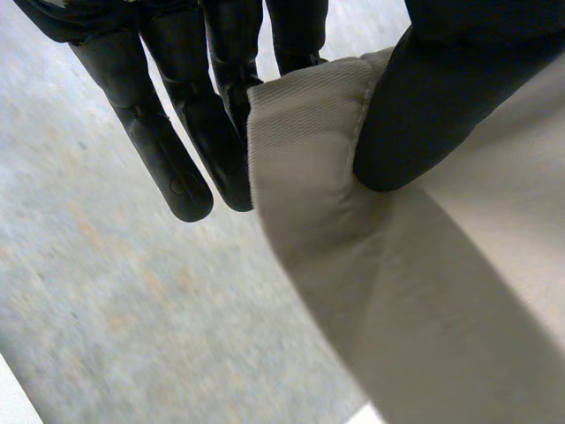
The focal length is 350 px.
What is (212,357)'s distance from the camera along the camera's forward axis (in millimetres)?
651

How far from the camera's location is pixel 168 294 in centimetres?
65.8

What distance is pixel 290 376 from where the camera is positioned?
66.8 centimetres

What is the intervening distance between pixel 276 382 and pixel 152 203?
0.423 metres

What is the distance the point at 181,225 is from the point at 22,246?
285mm

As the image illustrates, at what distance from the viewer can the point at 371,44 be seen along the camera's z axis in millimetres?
839

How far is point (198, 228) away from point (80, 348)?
0.298 m

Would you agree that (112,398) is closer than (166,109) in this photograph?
Yes

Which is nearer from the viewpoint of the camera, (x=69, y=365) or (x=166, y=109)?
(x=69, y=365)

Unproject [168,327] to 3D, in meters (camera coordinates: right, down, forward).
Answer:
(-0.216, 0.211, 0.648)

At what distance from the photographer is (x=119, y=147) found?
69.3cm

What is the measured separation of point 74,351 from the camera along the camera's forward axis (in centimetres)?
61.5

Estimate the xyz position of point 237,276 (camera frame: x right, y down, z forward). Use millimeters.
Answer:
(-90, 123, 687)

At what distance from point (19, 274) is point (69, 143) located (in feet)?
0.855

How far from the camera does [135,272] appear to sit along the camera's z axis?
0.656 meters

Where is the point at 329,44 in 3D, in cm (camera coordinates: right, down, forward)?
(11.0, -40.5, 82.0)

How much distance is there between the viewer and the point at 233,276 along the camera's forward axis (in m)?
0.686

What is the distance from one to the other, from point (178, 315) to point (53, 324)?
21.8cm

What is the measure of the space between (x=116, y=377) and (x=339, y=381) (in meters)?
0.418

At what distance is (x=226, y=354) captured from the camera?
2.153ft
